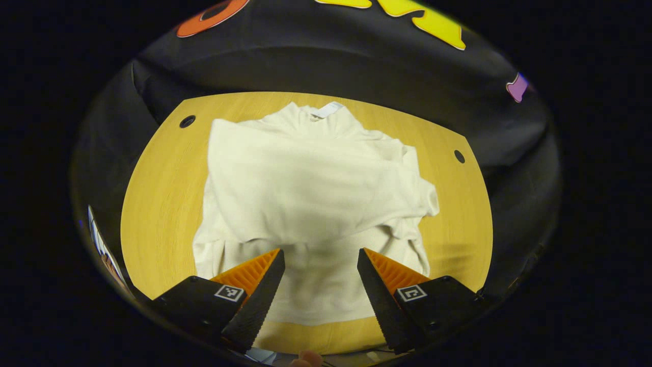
Query: How far would I have to move to get from the surface at column 298, row 106 to the surface at column 385, row 212 in a straight line? No need to be exact.
Result: approx. 35 centimetres
Query: Could you tell me how far apart the surface at column 313, row 118 and the surface at column 426, row 114 really are? No need to be exact.
Result: approx. 35 centimetres
Query: Measure the surface at column 425, row 174 to the surface at column 250, row 211, straight line. No need to be exact.
Result: approx. 37 centimetres
